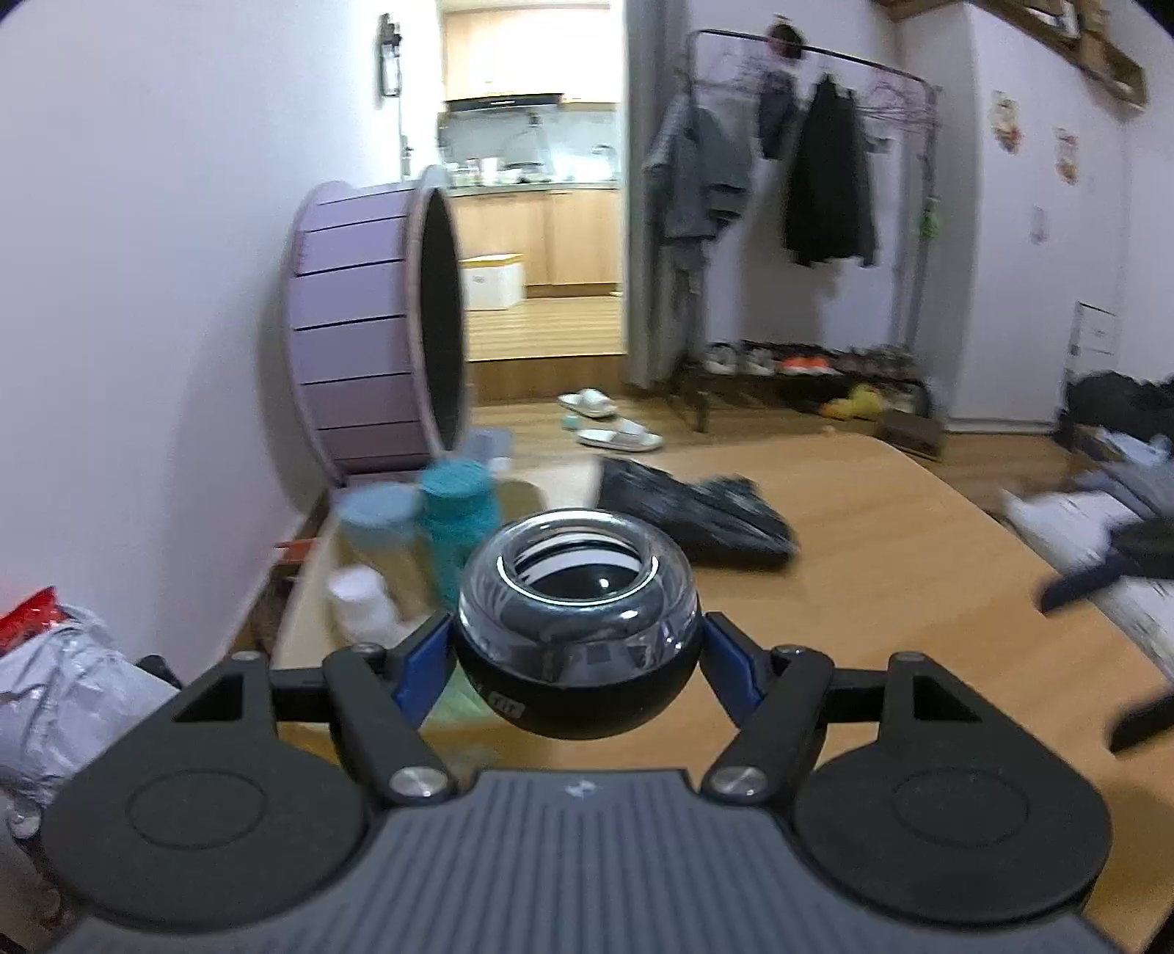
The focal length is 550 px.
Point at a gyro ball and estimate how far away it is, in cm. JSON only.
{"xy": [577, 624], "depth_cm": 11.8}
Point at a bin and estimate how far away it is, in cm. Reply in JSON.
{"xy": [309, 610], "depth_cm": 26.2}
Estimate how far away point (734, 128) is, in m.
1.68
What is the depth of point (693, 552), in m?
0.39
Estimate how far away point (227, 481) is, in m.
0.92
